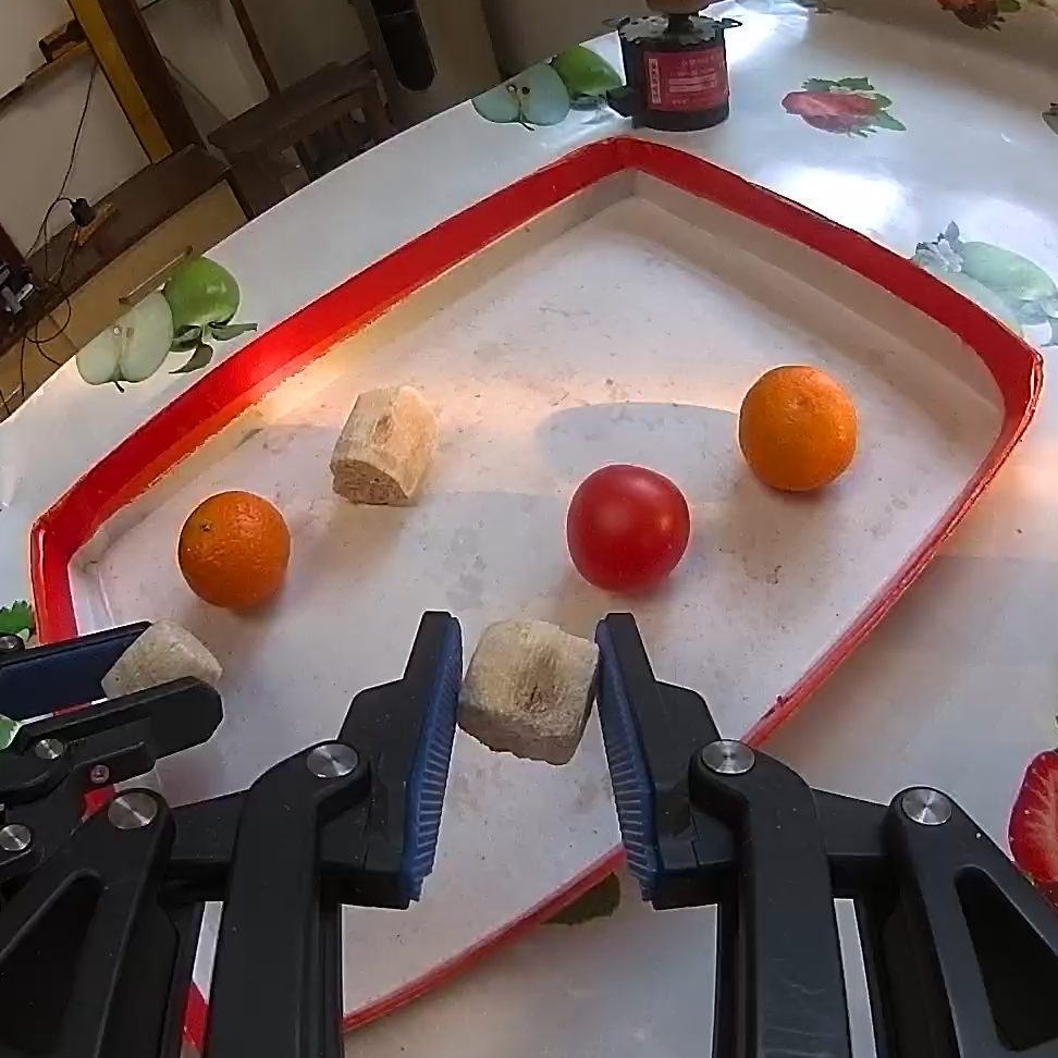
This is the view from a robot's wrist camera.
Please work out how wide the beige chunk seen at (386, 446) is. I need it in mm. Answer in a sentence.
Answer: The width of the beige chunk seen at (386, 446) is 30 mm.
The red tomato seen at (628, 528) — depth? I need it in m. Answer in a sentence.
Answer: The estimated depth of the red tomato seen at (628, 528) from the camera is 0.161 m.
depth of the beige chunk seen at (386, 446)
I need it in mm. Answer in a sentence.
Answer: The distance from the camera to the beige chunk seen at (386, 446) is 194 mm.
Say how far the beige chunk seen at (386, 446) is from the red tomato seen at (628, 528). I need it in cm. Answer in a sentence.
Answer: From the beige chunk seen at (386, 446) to the red tomato seen at (628, 528) it is 7.6 cm.
